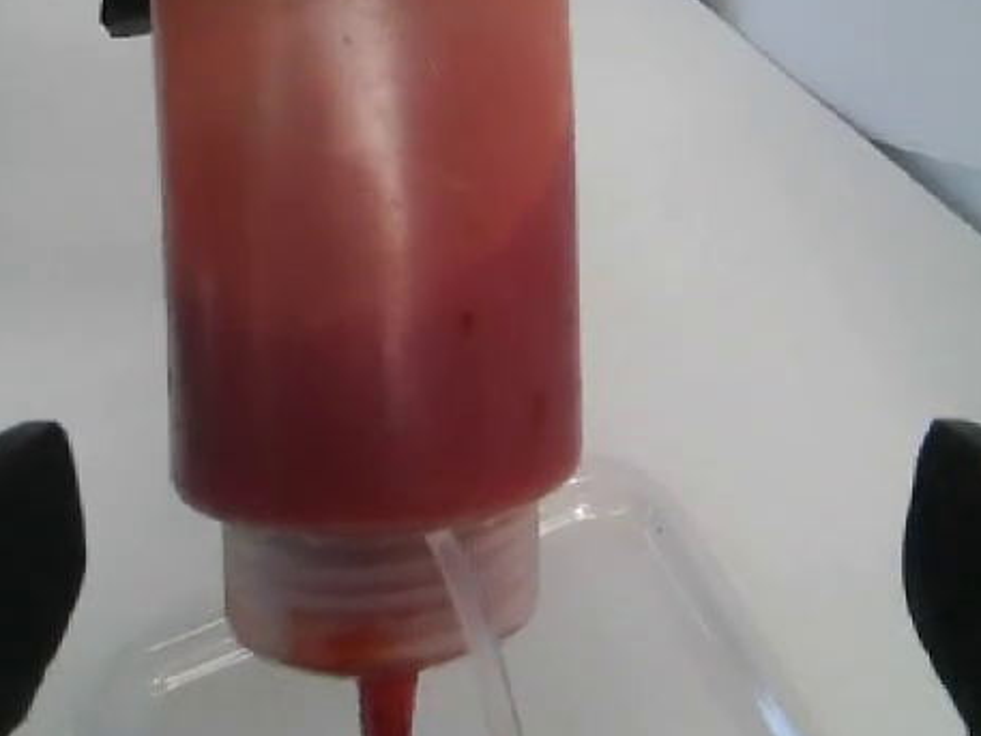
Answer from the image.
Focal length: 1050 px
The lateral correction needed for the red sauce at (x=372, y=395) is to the left.
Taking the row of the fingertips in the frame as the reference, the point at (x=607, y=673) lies below it.
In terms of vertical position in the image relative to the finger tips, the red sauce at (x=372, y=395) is further up.
